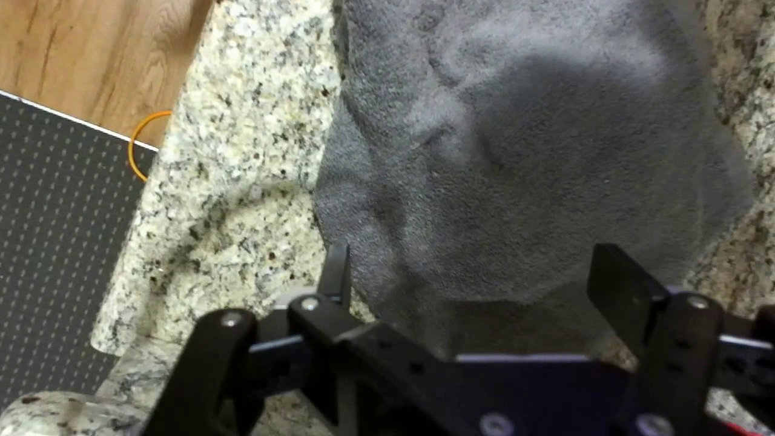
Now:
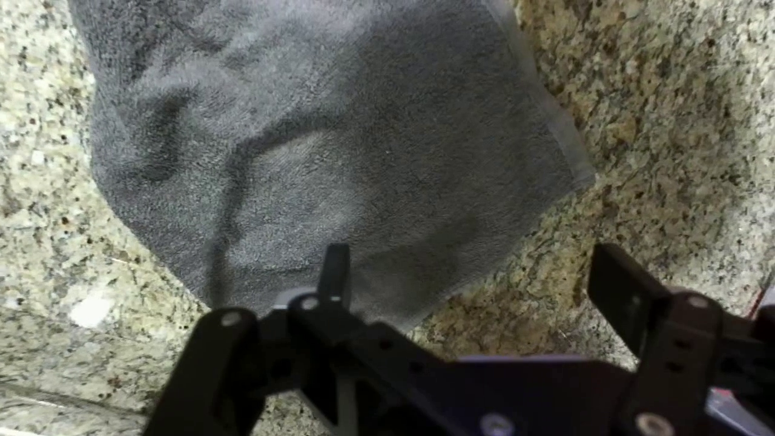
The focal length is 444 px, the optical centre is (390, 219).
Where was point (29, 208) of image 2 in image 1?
[239, 244]
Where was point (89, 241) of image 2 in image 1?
[292, 276]
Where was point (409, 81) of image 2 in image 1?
[632, 113]
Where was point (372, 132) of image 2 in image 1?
[594, 161]
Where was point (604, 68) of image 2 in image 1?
[763, 102]
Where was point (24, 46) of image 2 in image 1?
[260, 82]
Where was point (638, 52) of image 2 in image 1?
out of view
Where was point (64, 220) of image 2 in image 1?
[271, 256]
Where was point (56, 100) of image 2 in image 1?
[281, 135]
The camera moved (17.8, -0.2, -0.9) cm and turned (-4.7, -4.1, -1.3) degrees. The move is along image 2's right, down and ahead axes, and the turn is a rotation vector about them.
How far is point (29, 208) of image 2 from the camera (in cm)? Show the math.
Same point in image 1: (239, 244)
Lens distortion: small
Corrected for the turn = (239, 244) rotated by (4.7, 4.1, 1.3) degrees = (274, 204)
Disparity in x = 274 - 29 = 245 px
Pixels from centre = 274 - 390 = -116 px
Depth = (focal length * move right - pixels from centre * move ahead) / disparity = (444 * 17.8 - (-116) * (-0.9)) / 245 = (7903.2 - 104.4) / 245 = 7798.8 / 245 = 31.8 cm
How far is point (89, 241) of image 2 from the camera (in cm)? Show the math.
Same point in image 1: (292, 276)
Lens distortion: small
Corrected for the turn = (292, 276) rotated by (4.7, 4.1, 1.3) degrees = (325, 237)
Disparity in x = 325 - 89 = 236 px
Pixels from centre = 325 - 390 = -65 px
Depth = (focal length * move right - pixels from centre * move ahead) / disparity = (444 * 17.8 - (-65) * (-0.9)) / 236 = (7903.2 - 58.5) / 236 = 7844.7 / 236 = 33.2 cm
